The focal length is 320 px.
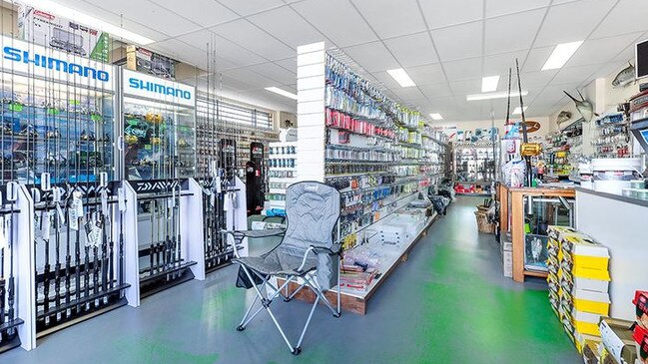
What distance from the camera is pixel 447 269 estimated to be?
12.8 ft

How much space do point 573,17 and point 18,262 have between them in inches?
247

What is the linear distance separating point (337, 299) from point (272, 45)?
4007 millimetres

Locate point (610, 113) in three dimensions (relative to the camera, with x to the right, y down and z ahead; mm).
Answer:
(5575, -1340, 6148)

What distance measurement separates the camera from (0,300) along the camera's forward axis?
2.25 metres

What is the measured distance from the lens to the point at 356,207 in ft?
11.8

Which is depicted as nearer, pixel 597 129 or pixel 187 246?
pixel 187 246

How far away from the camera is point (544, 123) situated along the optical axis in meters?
12.6

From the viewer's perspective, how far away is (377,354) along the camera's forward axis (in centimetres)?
211

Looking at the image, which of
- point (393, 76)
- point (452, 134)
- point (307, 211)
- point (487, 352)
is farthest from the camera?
point (452, 134)

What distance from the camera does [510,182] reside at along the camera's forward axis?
398 cm

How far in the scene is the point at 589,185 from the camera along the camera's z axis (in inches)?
105

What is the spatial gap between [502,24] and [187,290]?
5047 mm

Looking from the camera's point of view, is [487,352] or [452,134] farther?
[452,134]

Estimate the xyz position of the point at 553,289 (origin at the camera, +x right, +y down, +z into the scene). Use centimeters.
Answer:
(199, 93, 274)

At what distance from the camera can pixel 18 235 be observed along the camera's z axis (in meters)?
2.30

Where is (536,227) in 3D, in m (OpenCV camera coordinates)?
(2.39, 0.52, 3.56)

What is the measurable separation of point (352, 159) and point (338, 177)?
16.7 inches

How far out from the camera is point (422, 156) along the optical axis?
7.59m

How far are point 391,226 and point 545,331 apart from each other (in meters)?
2.22

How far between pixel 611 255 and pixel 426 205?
4.37 meters

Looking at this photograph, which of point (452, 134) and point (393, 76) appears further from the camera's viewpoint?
point (452, 134)

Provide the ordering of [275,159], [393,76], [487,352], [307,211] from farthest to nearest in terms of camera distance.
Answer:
[393,76]
[275,159]
[307,211]
[487,352]
